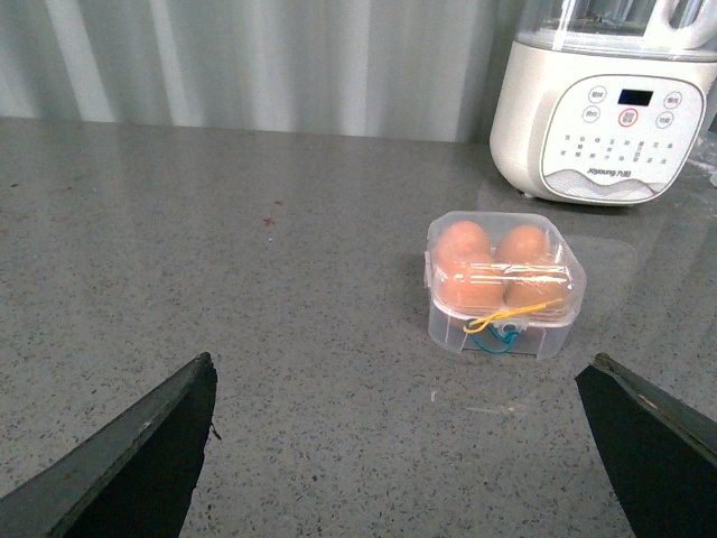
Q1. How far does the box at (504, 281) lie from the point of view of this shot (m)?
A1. 0.291 m or so.

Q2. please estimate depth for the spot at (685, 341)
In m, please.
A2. About 0.334 m from the camera.

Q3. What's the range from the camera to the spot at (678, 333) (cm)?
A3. Roughly 34.3 cm from the viewpoint.

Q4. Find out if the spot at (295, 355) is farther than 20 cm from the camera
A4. yes

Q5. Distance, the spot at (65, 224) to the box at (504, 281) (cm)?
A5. It comes to 41.9 cm.

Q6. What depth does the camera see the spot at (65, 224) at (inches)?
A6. 17.4 in.

